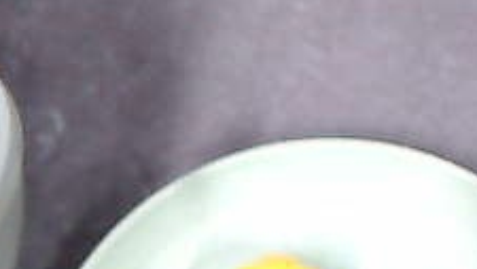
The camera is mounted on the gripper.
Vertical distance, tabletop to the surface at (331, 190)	1.6 centimeters
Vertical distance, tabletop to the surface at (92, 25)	0.0 centimeters
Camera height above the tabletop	34.3 centimeters
